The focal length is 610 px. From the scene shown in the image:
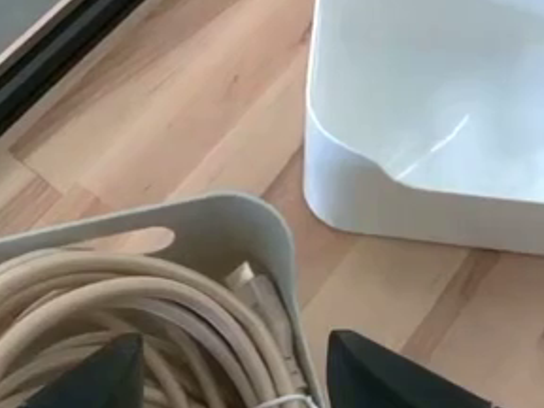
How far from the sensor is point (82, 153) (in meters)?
0.315

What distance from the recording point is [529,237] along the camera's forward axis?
11.13 inches

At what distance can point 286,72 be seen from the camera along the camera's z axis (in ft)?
1.136

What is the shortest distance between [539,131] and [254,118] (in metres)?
0.143

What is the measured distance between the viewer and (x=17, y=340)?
0.529 feet

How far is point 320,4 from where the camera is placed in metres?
0.268

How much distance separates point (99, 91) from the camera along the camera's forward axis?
0.334 m

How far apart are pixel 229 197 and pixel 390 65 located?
0.542 ft

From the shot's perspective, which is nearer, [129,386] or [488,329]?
[129,386]

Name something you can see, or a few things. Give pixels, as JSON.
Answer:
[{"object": "beige coil", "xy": [82, 356]}]

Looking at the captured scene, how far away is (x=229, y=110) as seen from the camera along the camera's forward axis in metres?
0.333

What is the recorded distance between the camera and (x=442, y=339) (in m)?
0.282

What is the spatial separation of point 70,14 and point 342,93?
0.160 meters

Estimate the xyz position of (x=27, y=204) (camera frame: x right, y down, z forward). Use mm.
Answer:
(-125, 0, 298)

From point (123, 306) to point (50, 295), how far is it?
2.5 centimetres

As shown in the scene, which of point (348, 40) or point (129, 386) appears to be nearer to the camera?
point (129, 386)

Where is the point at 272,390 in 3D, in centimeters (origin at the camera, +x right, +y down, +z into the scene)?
(0.0, 6.4, 20.7)

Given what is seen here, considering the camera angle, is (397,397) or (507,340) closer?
(397,397)
